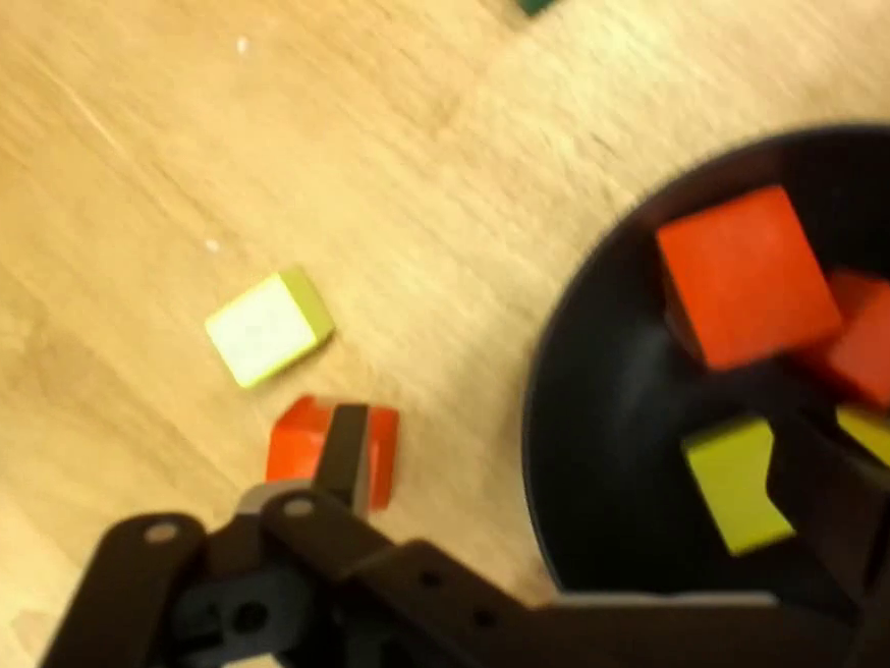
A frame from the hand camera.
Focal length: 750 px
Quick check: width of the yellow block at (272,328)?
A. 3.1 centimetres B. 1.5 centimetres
A.
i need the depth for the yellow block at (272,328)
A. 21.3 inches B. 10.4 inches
B.
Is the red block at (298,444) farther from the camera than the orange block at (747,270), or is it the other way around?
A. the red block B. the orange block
A.
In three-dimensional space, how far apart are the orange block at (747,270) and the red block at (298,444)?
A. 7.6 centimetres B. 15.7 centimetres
B.
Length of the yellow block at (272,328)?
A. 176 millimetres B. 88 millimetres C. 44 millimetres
C.
